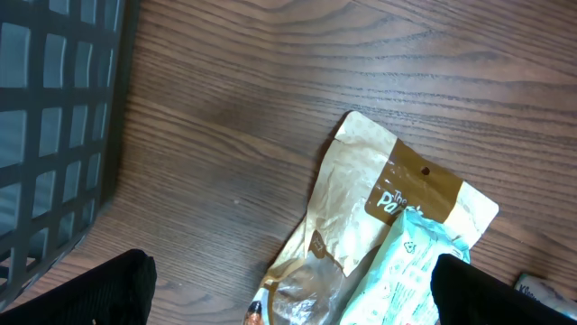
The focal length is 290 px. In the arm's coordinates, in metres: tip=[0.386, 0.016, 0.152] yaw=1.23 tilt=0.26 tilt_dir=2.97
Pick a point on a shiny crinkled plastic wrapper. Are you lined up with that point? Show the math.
Shiny crinkled plastic wrapper: pixel (377, 180)
Going straight down, the gripper lands at: (296, 167)
Error right in the picture ≈ 0.060 m
Error up in the picture ≈ -0.003 m
Picture right, in the arm's axes = (cos(yaw), sin(yaw)) = (cos(1.23), sin(1.23)) = (0.334, 0.942)
Picture up, in the arm's axes = (-sin(yaw), cos(yaw)) = (-0.942, 0.334)
Move = error right * picture right + error up * picture up = 0.060 * (0.334, 0.942) + (-0.003) * (-0.942, 0.334) = (0.023, 0.056) m
Goal = tip + move = (0.386, 0.016) + (0.023, 0.056) = (0.409, 0.072) m
Distance to move = sqrt(0.023^2 + 0.056^2) = 0.061 m
Lined up (within 0.02 m)? 0.061 >= 0.02, so no
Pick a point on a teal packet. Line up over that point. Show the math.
Teal packet: pixel (391, 299)
Going straight down, the gripper lands at: (296, 167)
Error right in the picture ≈ 0.073 m
Error up in the picture ≈ -0.088 m
Picture right, in the arm's axes = (cos(yaw), sin(yaw)) = (cos(1.23), sin(1.23)) = (0.334, 0.942)
Picture up, in the arm's axes = (-sin(yaw), cos(yaw)) = (-0.942, 0.334)
Move = error right * picture right + error up * picture up = 0.073 * (0.334, 0.942) + (-0.088) * (-0.942, 0.334) = (0.107, 0.039) m
Goal = tip + move = (0.386, 0.016) + (0.107, 0.039) = (0.493, 0.055) m
Distance to move = sqrt(0.107^2 + 0.039^2) = 0.114 m
Lined up before the move (within 0.02 m)? 0.114 >= 0.02, so no
